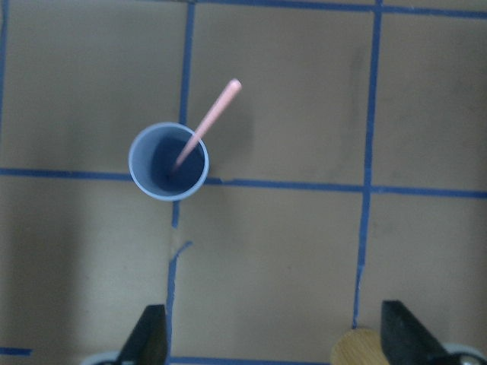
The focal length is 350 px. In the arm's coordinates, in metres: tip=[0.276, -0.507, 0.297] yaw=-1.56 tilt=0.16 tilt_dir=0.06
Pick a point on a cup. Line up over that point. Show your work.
Cup: at (157, 144)
Where the gripper would land: (257, 242)
Error right in the image: about -0.117 m
Error up in the image: about 0.121 m
Image right, in the arm's axes = (cos(yaw), sin(yaw)) = (cos(-1.56), sin(-1.56)) = (0.011, -1.000)
Image up, in the arm's axes = (-sin(yaw), cos(yaw)) = (1.000, 0.011)
Move = error right * image right + error up * image up = -0.117 * (0.011, -1.000) + 0.121 * (1.000, 0.011) = (0.120, 0.118) m
New position = tip + move = (0.276, -0.507) + (0.120, 0.118) = (0.396, -0.389) m
Distance to move = sqrt(0.120^2 + 0.118^2) = 0.168 m
Lined up already (within 0.02 m)? 0.168 >= 0.02, so no
